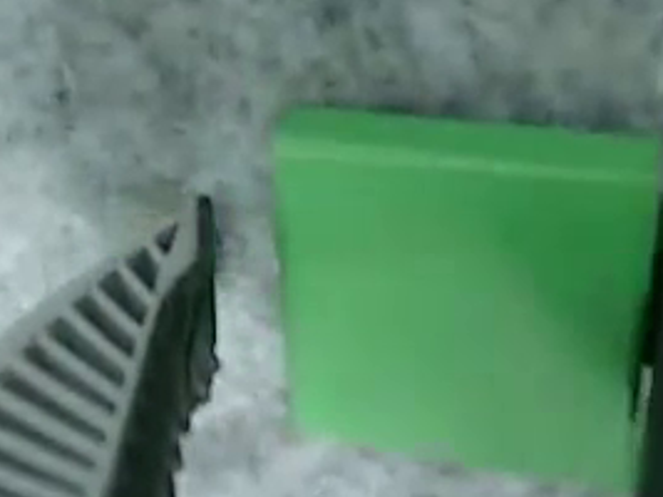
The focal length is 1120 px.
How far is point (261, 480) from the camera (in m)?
0.123
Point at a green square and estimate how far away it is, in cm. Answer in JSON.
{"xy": [465, 262], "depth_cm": 10.7}
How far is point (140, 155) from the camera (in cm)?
11.0
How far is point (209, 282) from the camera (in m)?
0.112
